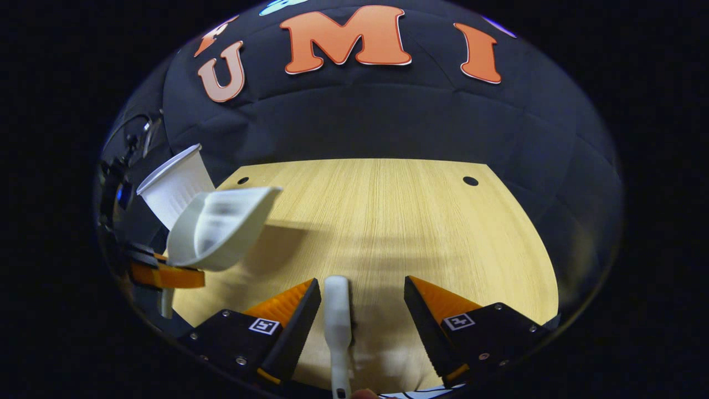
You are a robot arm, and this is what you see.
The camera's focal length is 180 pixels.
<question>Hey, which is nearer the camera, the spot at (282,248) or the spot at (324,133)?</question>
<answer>the spot at (282,248)</answer>
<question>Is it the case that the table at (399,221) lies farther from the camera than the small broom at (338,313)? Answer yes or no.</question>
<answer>yes</answer>
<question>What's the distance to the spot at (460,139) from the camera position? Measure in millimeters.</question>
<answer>approximately 491 mm</answer>
